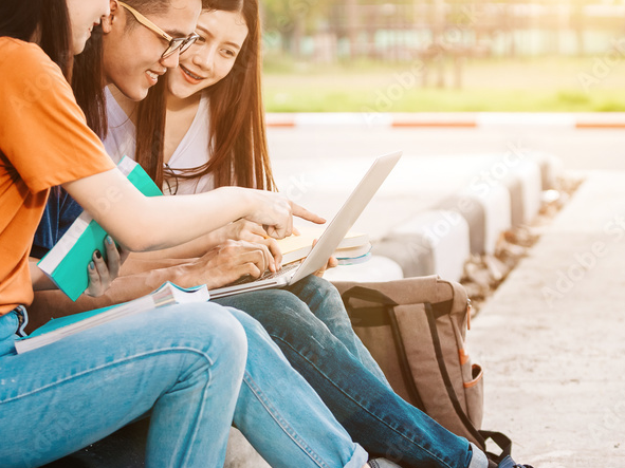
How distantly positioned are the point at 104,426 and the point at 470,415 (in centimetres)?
112

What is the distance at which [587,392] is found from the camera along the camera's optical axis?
3728 mm

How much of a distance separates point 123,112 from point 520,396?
5.32ft

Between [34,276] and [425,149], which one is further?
[425,149]

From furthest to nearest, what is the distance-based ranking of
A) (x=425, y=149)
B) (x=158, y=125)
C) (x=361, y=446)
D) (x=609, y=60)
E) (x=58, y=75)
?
(x=609, y=60) → (x=425, y=149) → (x=158, y=125) → (x=361, y=446) → (x=58, y=75)

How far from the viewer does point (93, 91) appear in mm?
2762

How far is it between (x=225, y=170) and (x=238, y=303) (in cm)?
74

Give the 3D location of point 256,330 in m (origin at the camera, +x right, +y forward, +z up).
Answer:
(-0.11, 2.24, -0.19)

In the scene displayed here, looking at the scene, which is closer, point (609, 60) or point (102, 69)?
point (102, 69)

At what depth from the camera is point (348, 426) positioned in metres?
2.49

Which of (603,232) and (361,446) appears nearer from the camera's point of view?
(361,446)

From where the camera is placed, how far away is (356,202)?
2.52 meters

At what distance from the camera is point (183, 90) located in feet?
10.1

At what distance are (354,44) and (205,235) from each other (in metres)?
24.6

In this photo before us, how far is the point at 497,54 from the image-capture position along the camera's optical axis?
26927mm

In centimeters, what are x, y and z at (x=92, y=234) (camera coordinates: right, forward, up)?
(-43, 227, 0)

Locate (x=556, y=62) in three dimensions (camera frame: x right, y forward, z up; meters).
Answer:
(5.60, 25.98, 3.93)

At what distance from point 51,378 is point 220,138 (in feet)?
4.32

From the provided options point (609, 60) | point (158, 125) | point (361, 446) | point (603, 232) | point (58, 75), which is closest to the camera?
point (58, 75)

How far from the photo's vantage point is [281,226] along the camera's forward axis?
2.54 m

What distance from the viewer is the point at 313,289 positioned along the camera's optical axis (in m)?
2.69

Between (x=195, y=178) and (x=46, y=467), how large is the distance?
3.82ft

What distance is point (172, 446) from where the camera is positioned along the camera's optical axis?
2078 mm
